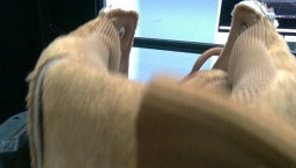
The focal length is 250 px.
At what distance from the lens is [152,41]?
1.066 meters

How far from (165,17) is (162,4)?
0.267 feet

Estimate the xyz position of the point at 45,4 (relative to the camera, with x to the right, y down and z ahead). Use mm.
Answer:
(-517, -401, 1276)

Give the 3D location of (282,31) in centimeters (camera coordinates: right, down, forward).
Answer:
(72.0, -27.6, 140.0)

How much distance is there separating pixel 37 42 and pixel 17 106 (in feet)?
1.168

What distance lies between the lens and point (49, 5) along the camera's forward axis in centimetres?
129.3

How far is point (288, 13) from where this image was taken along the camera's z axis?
1.368 m

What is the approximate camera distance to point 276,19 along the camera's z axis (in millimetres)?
1386

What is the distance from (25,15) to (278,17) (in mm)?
1306

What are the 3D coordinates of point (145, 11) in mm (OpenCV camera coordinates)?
(-20, -438, 1562)

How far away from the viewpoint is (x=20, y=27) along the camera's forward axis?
4.105ft

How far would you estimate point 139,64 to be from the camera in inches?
66.37

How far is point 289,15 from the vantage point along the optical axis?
1.371 metres

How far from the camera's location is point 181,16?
1.518 metres

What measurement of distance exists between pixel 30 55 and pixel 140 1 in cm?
70.7

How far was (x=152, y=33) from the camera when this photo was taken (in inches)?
62.72
